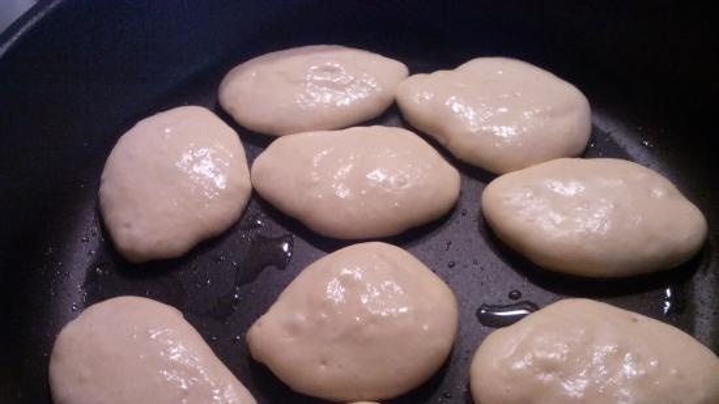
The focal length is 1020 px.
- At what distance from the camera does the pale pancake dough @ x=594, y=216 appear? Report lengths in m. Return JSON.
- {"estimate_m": 0.414}
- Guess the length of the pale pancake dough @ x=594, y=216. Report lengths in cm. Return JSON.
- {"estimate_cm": 9.2}
